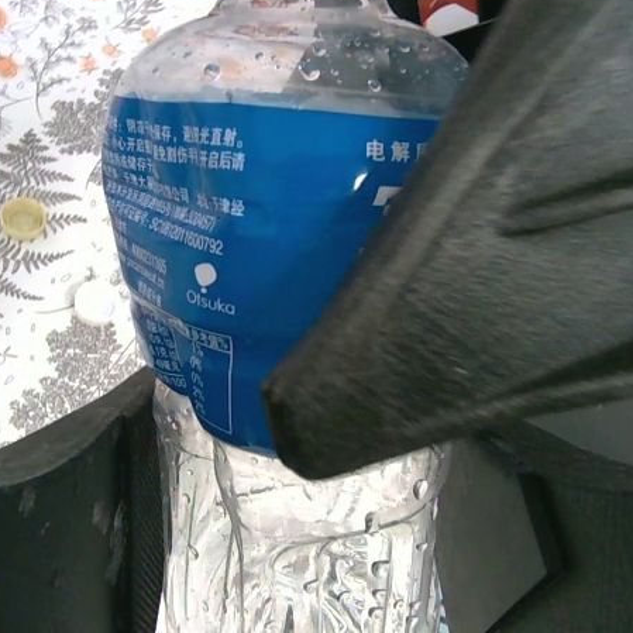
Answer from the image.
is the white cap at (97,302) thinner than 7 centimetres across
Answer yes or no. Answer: Yes
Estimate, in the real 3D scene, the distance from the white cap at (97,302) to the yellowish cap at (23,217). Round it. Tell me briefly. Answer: It's about 8 centimetres.
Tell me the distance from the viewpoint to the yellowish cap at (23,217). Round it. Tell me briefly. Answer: Its depth is about 40 centimetres.
